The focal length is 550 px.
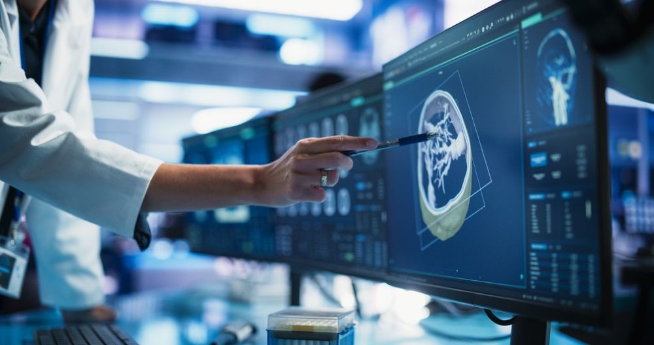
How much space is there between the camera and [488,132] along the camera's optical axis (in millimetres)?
751

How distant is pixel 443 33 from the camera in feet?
2.82

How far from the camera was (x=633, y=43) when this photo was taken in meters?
0.43

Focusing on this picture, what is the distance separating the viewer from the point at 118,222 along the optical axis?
0.99 meters

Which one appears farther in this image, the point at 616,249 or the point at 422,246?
the point at 616,249

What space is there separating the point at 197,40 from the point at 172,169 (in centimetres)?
343

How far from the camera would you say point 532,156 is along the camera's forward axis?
0.68 m

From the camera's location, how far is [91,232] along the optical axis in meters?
1.60

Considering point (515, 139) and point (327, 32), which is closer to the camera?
point (515, 139)

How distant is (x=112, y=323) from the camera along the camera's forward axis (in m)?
1.49

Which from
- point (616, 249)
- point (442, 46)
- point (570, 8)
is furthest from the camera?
point (616, 249)

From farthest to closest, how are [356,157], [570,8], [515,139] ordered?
1. [356,157]
2. [515,139]
3. [570,8]

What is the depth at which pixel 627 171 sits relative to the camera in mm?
4176

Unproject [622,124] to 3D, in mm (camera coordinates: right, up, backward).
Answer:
(2463, 398, -4582)

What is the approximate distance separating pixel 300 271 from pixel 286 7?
8.04 ft

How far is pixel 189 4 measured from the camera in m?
4.17

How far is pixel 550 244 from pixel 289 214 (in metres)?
0.91

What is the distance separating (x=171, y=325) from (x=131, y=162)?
0.64 m

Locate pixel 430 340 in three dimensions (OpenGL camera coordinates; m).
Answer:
(0.23, -0.37, -1.20)

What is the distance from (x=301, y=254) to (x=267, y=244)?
20 cm

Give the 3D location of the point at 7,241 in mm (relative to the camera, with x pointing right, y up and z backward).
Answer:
(-709, -152, -1219)

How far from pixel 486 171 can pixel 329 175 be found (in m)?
0.26

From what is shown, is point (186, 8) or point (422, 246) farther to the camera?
point (186, 8)
